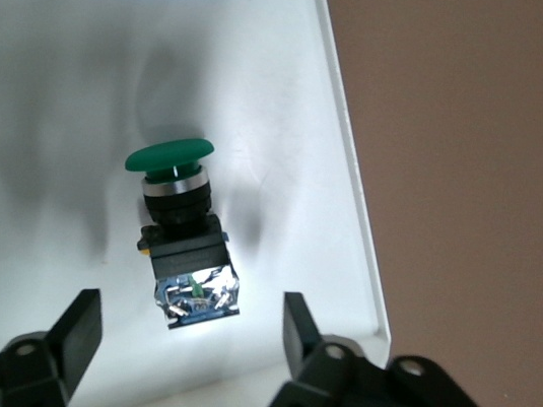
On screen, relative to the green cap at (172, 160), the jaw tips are lower.
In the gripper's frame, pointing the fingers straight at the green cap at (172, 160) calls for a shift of 10 mm to the left and 60 mm up.
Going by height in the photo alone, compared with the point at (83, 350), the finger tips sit higher.
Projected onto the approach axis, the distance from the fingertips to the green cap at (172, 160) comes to 13 mm.
